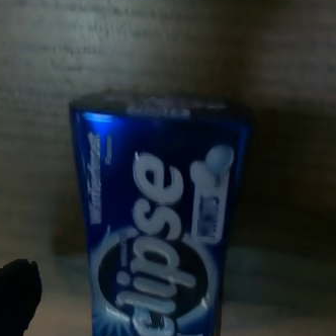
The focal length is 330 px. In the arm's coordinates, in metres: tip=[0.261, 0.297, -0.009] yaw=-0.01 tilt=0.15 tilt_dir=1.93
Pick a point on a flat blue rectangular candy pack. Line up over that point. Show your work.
Flat blue rectangular candy pack: at (159, 210)
Spot straight below the gripper: (196, 263)
Error right in the picture ≈ -0.007 m
Error up in the picture ≈ 0.029 m
Picture right, in the arm's axes = (cos(yaw), sin(yaw)) = (cos(-0.01), sin(-0.01)) = (1.000, -0.010)
Picture up, in the arm's axes = (-sin(yaw), cos(yaw)) = (0.010, 1.000)
Move = error right × picture right + error up × picture up = -0.007 × (1.000, -0.010) + 0.029 × (0.010, 1.000) = (-0.007, 0.029) m
Goal = tip + move = (0.261, 0.297) + (-0.007, 0.029) = (0.254, 0.326) m
Length of the move = √((-0.007)² + 0.029²) = 0.030 m
Lined up to begin with (within 0.02 m)? 0.030 ≥ 0.02, so no
